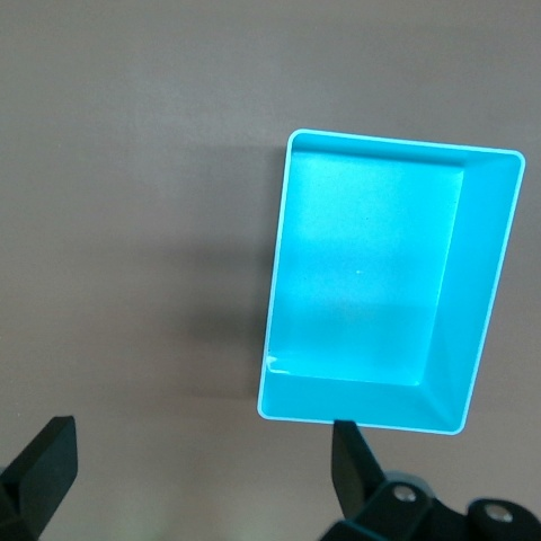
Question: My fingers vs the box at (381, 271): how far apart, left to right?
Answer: 20.0 centimeters to the right to line up with the box at (381, 271).

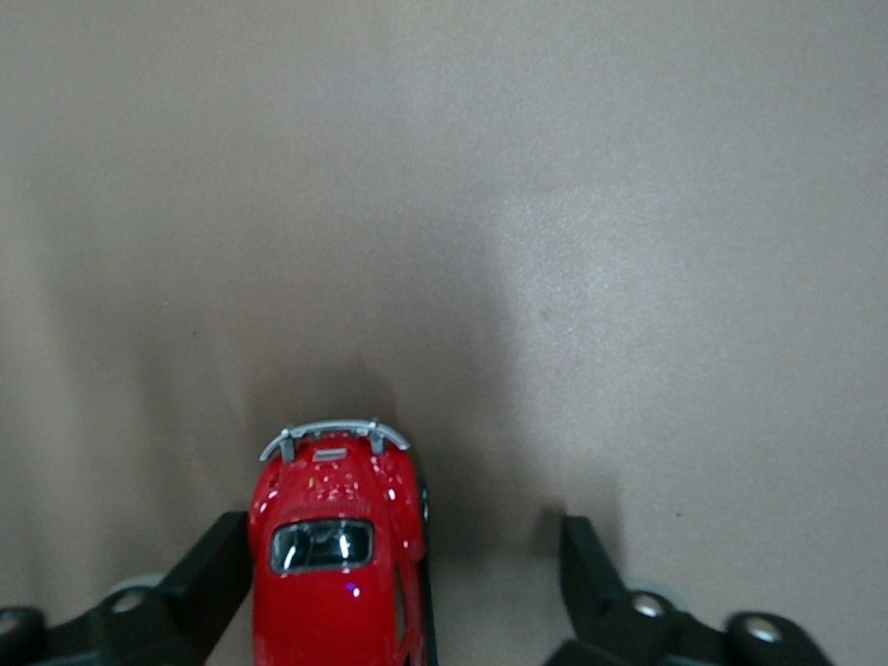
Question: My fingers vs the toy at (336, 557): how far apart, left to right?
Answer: 1.4 centimeters to the left to line up with the toy at (336, 557).

